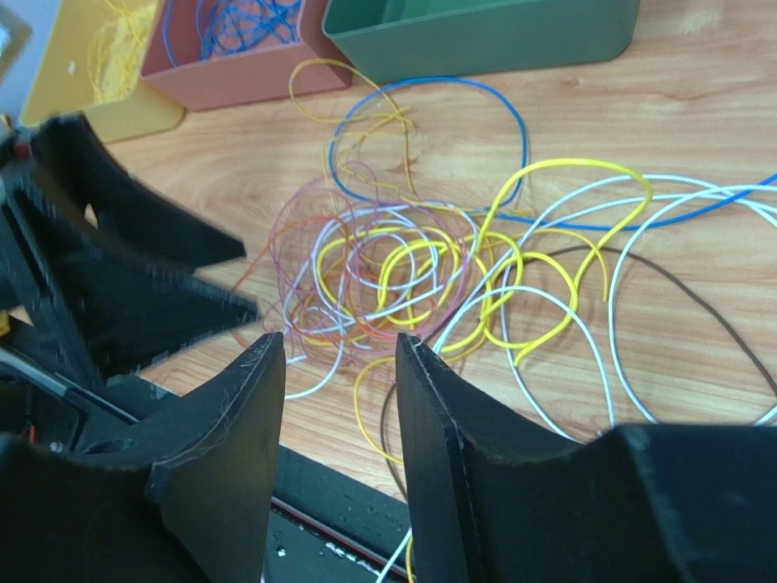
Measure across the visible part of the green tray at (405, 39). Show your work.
Actual size ≈ 17.7 cm
Opposite edges: (333, 41), (630, 41)
Apparent size = 630 − 333 = 297 px
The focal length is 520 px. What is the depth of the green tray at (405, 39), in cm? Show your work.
Distance = focal length × actual size / apparent size = 520 × 17.7 / 297 = 31.0 cm
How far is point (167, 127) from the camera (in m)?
0.52
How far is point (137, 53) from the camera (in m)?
0.60
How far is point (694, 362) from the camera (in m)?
0.24
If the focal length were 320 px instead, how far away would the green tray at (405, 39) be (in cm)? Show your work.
Distance = focal length × actual size / apparent size = 320 × 17.7 / 297 = 19.1 cm
